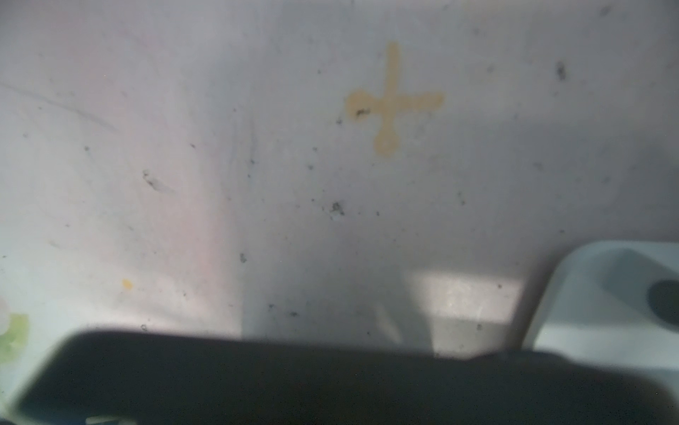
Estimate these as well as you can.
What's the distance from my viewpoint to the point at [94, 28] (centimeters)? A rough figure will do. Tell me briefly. The point at [94, 28] sits 6 cm from the camera.
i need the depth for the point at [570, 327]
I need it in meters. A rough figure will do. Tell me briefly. The z-distance from the camera to the point at [570, 327] is 0.07 m.
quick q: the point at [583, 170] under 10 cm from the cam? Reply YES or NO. YES
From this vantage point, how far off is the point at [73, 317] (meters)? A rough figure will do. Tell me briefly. The estimated depth of the point at [73, 317] from the camera is 0.11 m.
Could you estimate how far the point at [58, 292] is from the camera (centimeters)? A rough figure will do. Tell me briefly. The point at [58, 292] appears at a camera distance of 10 cm.
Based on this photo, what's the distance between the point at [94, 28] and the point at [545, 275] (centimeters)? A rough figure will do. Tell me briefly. The estimated distance from the point at [545, 275] to the point at [94, 28] is 14 cm.
